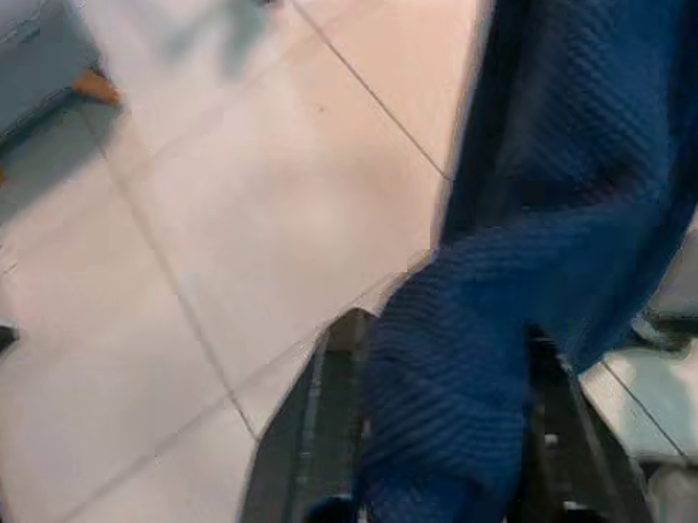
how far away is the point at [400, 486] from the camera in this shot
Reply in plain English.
About 6.6 cm from the camera.
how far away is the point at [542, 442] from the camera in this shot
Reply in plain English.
About 6.7 cm from the camera.
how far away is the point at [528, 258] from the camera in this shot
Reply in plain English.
About 7.4 cm from the camera.
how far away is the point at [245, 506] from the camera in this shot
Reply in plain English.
About 6.6 cm from the camera.
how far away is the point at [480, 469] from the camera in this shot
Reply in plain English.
About 6.6 cm from the camera.
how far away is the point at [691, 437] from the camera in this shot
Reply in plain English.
About 84.7 cm from the camera.
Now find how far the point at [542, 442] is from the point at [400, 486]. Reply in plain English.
They're about 1.7 cm apart.
